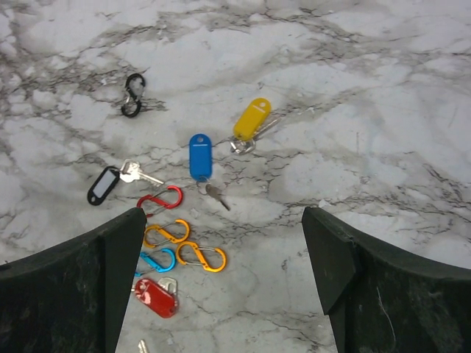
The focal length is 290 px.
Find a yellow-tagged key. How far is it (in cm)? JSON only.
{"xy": [252, 119], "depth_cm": 28.6}
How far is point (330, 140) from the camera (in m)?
0.271
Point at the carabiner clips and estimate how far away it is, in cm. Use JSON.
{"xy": [200, 256], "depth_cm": 27.4}
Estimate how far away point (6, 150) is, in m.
0.350
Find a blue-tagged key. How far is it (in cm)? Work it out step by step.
Location: (200, 156)
Opposite edges: (200, 134), (200, 182)
Size in the image = 182 - 134 = 48 px
Real size ~ 4.9 cm
Depth = focal length * real size / size in the image = 290 * 4.9 / 48 = 29.6 cm
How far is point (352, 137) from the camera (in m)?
0.267
